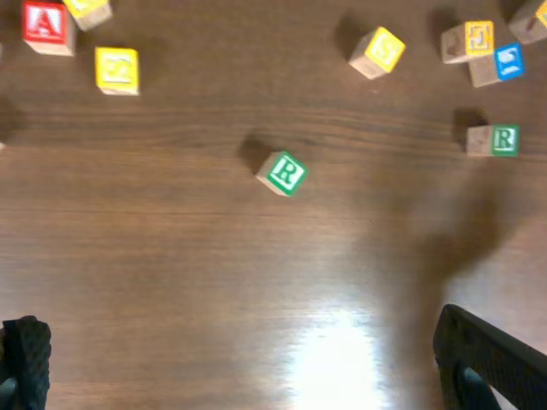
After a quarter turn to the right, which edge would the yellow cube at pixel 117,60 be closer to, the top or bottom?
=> Top
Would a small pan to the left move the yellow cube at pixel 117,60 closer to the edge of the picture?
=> No
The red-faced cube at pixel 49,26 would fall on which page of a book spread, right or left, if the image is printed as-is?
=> Left
